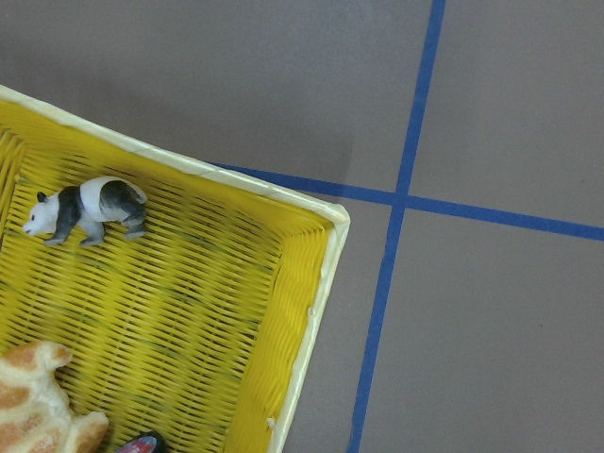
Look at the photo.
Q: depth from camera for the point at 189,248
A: 333 mm
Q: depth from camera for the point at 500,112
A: 327 mm
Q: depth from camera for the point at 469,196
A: 330 mm
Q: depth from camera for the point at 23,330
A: 340 mm
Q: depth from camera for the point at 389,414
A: 340 mm
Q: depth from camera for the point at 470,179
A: 330 mm
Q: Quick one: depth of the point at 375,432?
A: 341 mm
